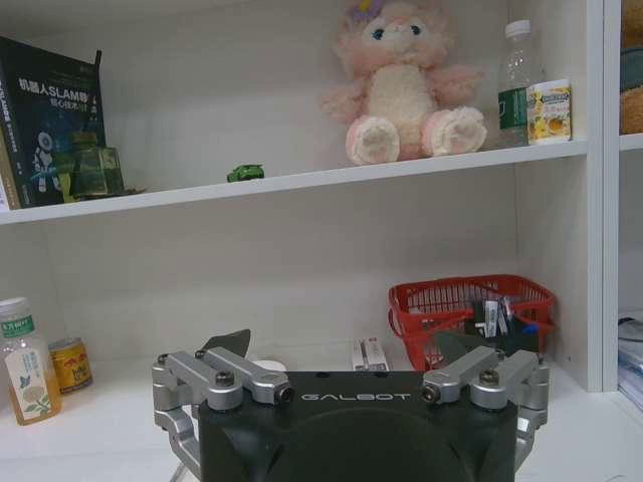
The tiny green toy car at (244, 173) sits 58 centimeters from the camera.
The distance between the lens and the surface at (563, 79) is 51 centimeters.
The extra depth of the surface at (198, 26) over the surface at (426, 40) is 13 centimeters.
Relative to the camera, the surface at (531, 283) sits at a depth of 68 centimeters.
